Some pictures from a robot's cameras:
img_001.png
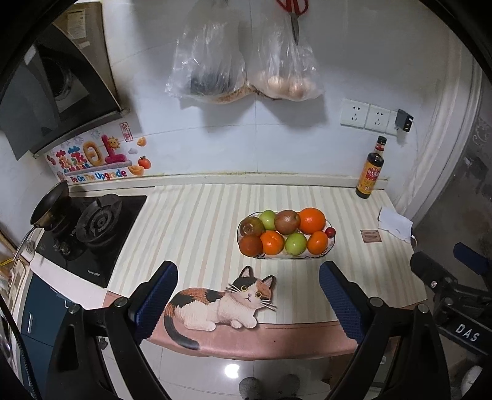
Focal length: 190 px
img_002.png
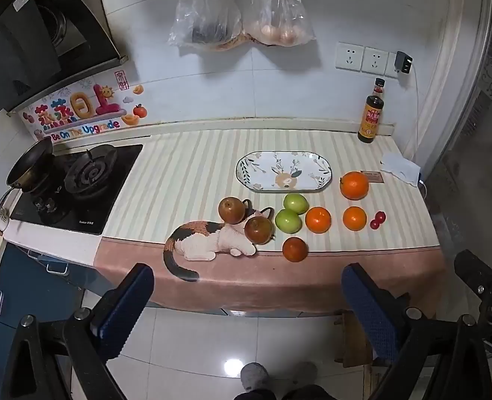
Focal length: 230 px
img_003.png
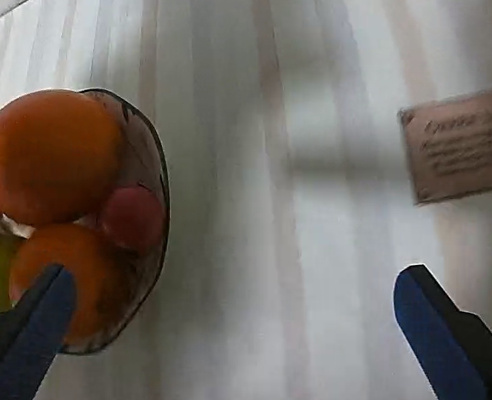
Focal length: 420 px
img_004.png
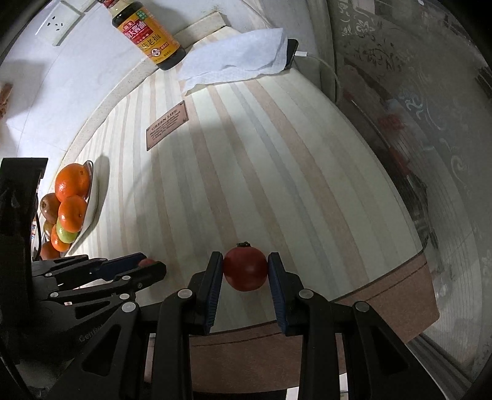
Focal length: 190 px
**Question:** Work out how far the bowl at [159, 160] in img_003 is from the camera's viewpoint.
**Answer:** The bowl at [159, 160] in img_003 is at a depth of 202mm.

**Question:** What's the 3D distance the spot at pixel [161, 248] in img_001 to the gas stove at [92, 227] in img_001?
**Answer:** The vector from the spot at pixel [161, 248] in img_001 to the gas stove at [92, 227] in img_001 has a length of 351mm.

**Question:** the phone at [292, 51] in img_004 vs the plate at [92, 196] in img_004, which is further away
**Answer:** In terms of distance to the camera, between the phone at [292, 51] in img_004 and the plate at [92, 196] in img_004 the larger belongs to the plate.

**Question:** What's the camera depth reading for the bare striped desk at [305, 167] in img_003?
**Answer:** The bare striped desk at [305, 167] in img_003 sits 206mm from the camera.

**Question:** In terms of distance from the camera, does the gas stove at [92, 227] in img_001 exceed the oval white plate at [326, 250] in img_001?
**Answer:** Yep.

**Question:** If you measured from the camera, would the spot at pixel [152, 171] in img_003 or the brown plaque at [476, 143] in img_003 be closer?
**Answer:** Weighing the spot at pixel [152, 171] in img_003 against the brown plaque at [476, 143] in img_003 for camera distance, the nearer is the brown plaque at [476, 143] in img_003.

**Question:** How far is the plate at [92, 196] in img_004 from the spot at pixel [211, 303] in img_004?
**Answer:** Measured in 3D, the distance from the plate at [92, 196] in img_004 to the spot at pixel [211, 303] in img_004 is 276mm.

